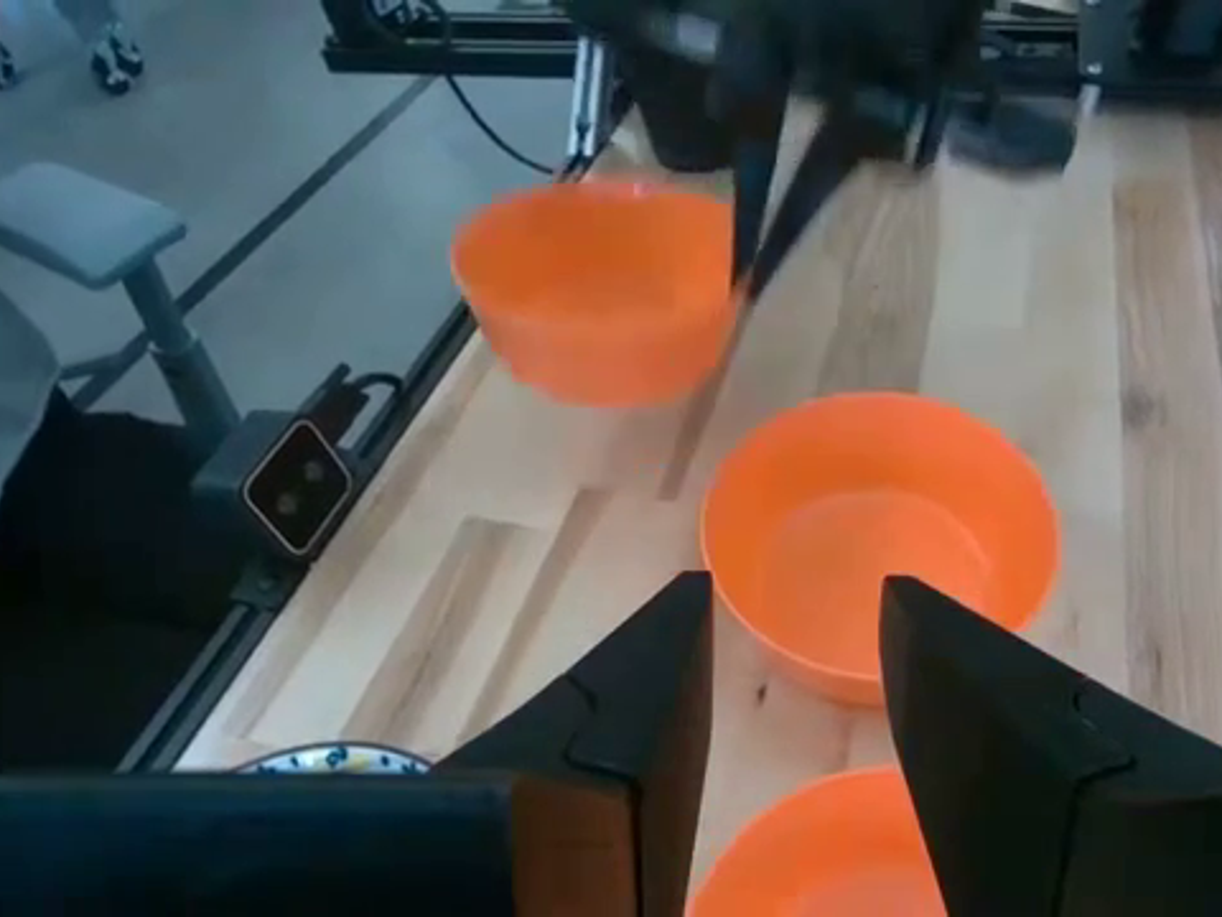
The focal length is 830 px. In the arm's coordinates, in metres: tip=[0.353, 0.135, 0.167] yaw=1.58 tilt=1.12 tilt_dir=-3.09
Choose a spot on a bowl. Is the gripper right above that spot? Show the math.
Bowl: at (589, 258)
Where the gripper would land: below the picture
Error right in the picture ~ -0.074 m
Error up in the picture ~ 0.237 m
Picture right, in the arm's axes = (cos(yaw), sin(yaw)) = (cos(1.58), sin(1.58)) = (-0.009, 1.000)
Picture up, in the arm's axes = (-sin(yaw), cos(yaw)) = (-1.000, -0.009)
Move = error right * picture right + error up * picture up = -0.074 * (-0.009, 1.000) + 0.237 * (-1.000, -0.009) = (-0.236, -0.076) m
Target = tip + move = (0.353, 0.135) + (-0.236, -0.076) = (0.117, 0.059) m
Length of the move = sqrt((-0.236)**2 + (-0.076)**2) = 0.248 m
Lined up (within 0.02 m)? 0.248 >= 0.02, so no
